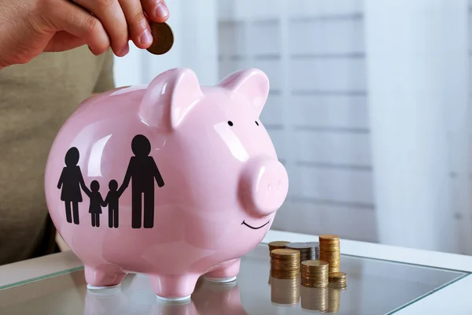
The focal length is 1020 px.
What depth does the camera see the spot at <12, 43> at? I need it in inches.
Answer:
~33.5 inches
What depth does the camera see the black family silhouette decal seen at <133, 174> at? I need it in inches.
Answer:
~29.1 inches
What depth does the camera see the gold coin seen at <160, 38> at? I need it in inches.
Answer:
~32.9 inches
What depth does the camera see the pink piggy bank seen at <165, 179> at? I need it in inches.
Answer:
~29.0 inches
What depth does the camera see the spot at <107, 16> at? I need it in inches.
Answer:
~31.2 inches
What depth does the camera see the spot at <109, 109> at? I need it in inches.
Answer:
~30.2 inches
